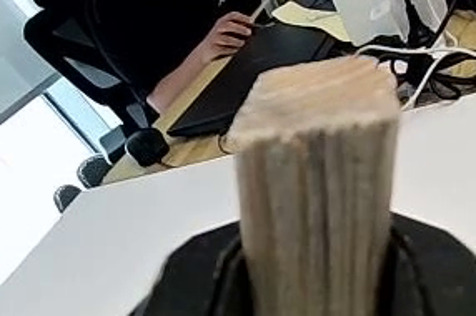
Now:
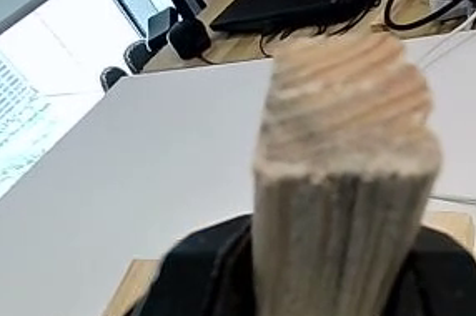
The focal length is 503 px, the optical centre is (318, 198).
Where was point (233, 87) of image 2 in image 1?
[197, 186]
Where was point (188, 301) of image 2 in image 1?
on the gripper
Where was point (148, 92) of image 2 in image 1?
[111, 202]
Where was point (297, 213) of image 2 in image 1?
moved
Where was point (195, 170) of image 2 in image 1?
hidden
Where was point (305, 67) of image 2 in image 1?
moved
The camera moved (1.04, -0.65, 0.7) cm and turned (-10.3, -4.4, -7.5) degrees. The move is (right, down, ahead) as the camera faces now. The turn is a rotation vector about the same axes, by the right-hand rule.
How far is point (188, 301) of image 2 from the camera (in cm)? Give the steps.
In image 1: it moves with the camera, so can't triangulate
Depth: about 6.5 cm
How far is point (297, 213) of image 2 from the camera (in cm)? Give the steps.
In image 1: it moved, so can't triangulate
Depth: about 6.8 cm
